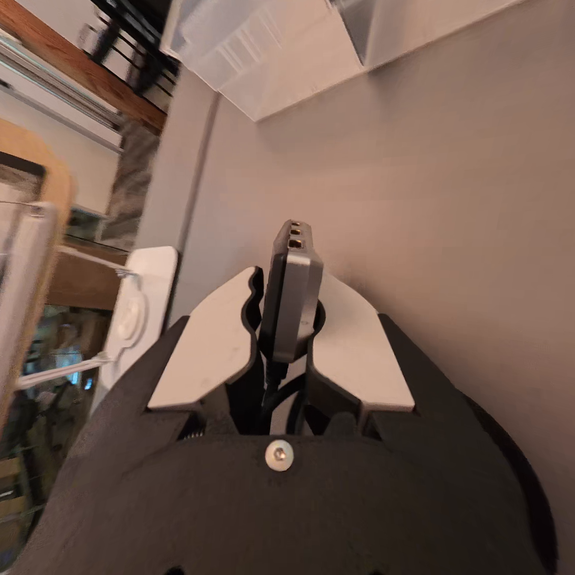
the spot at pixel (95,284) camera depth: 220 cm
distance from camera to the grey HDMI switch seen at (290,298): 8 cm
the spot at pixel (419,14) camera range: 16 cm
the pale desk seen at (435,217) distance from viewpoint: 15 cm
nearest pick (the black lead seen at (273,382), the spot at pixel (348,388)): the spot at pixel (348,388)
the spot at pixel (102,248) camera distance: 225 cm
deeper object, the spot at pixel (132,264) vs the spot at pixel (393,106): the spot at pixel (132,264)
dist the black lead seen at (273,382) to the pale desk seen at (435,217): 14 cm
